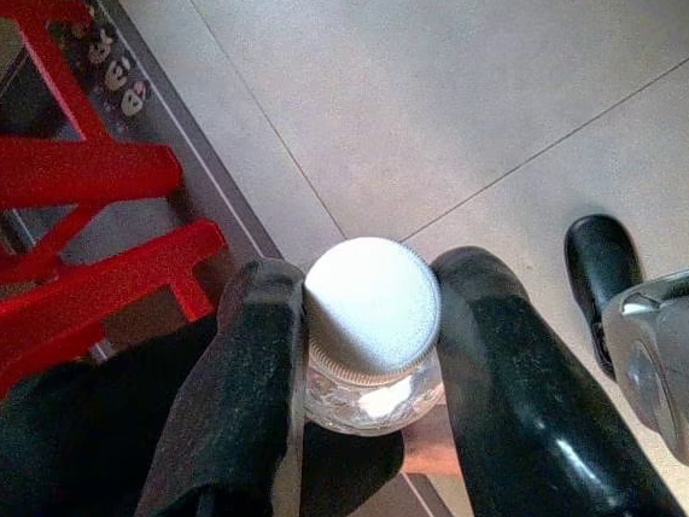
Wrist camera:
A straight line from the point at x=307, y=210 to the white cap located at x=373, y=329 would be 65.8 cm long.
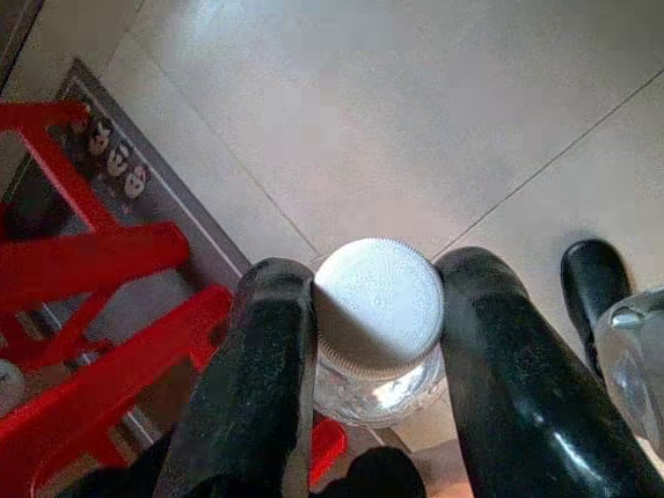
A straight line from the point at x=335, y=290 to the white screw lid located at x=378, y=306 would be 0.9 cm long.
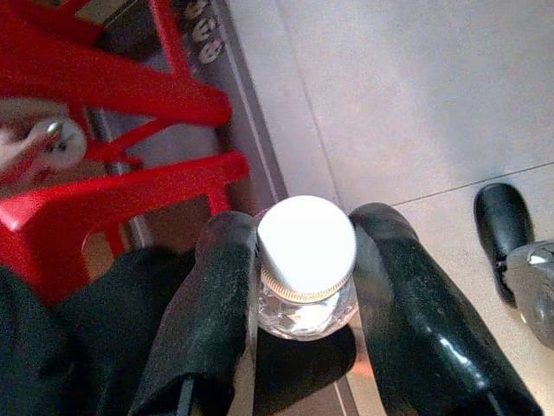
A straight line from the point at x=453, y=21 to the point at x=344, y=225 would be 63.2 cm long.
